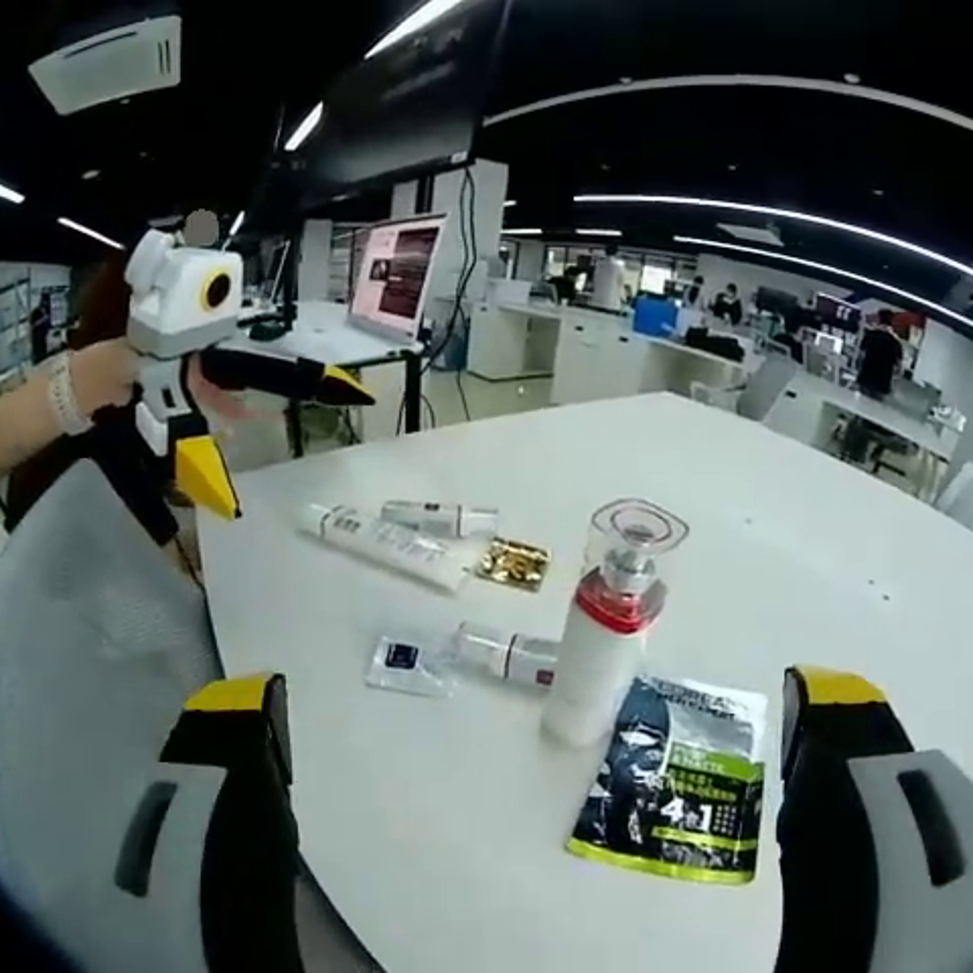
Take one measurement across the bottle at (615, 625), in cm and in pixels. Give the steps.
Real size ≈ 4.0 cm
Endpoints: (569, 610), (647, 635)
Size in the image = √((647 − 569)² + (635 − 610)²) = 82 px
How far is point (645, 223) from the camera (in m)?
4.747
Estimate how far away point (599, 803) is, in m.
0.201
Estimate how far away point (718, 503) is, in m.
0.578
